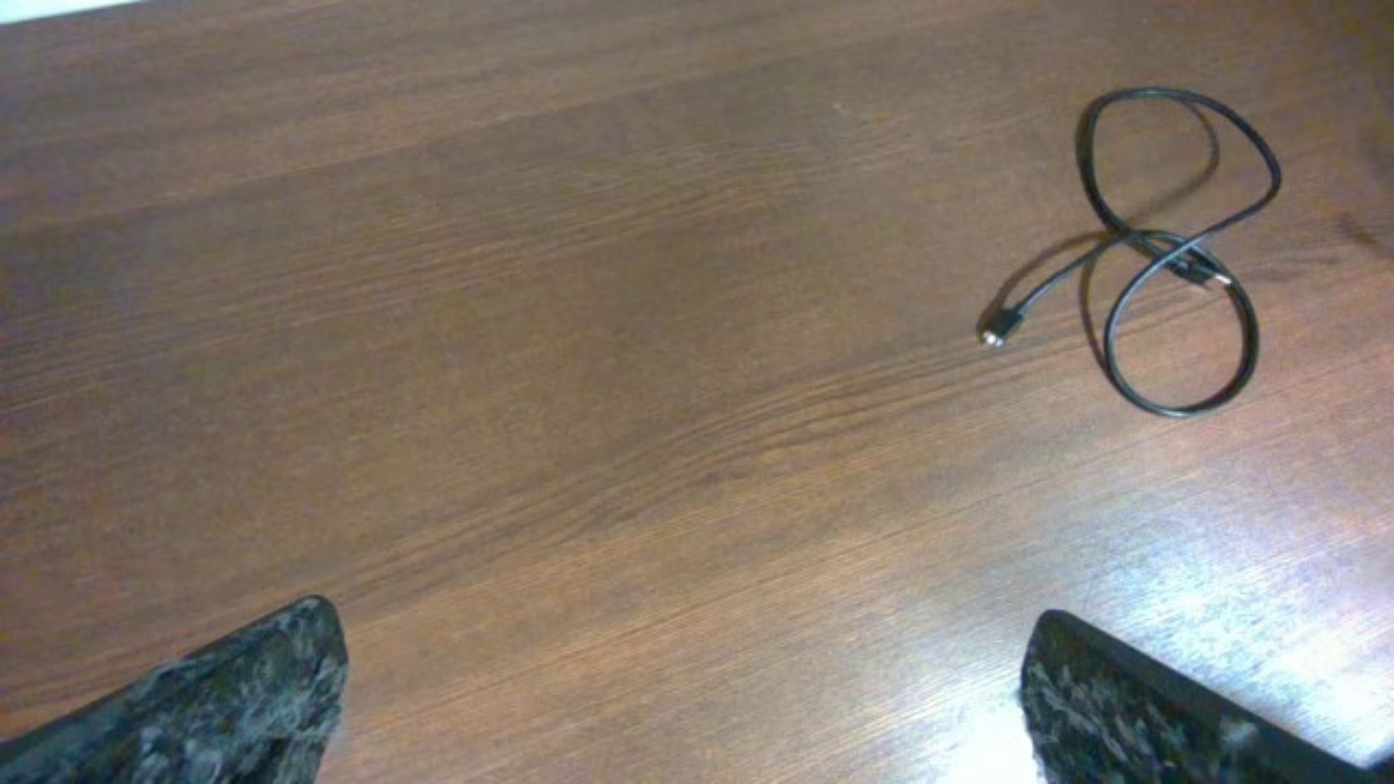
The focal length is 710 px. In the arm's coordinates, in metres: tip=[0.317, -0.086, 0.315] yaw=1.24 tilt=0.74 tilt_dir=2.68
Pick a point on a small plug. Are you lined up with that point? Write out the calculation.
Small plug: at (1005, 323)
Going straight down, the gripper lands at: (629, 604)
Offset right in the image ~ 0.248 m
Offset up in the image ~ 0.186 m
Image right, in the arm's axes = (cos(yaw), sin(yaw)) = (cos(1.24), sin(1.24)) = (0.325, 0.946)
Image up, in the arm's axes = (-sin(yaw), cos(yaw)) = (-0.946, 0.325)
Move = offset right * image right + offset up * image up = 0.248 * (0.325, 0.946) + 0.186 * (-0.946, 0.325) = (-0.095, 0.295) m
Goal = tip + move = (0.317, -0.086) + (-0.095, 0.295) = (0.222, 0.209) m
Distance to move = sqrt((-0.095)**2 + 0.295**2) = 0.310 m
Lined up (within 0.02 m)? 0.310 >= 0.02, so no
